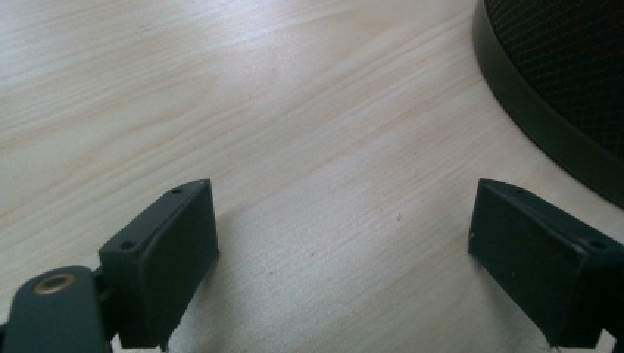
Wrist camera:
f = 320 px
> Given 6 centimetres, is pixel <433, 318> nearer the camera than that? True or false?
false
> For this image, determine the depth of pixel <111, 247>. (in centimetres) A rough figure will do. Spell it out.
six centimetres
> Pixel <268, 253> closer than pixel <137, 65>? True or false?
true
> Judging by depth only, is pixel <520, 231> nearer to the viewer than pixel <111, 16>? True or false?
true
> What is the depth value of pixel <504, 87>, in centimetres? A rough figure will do. Spell it out.
thirteen centimetres
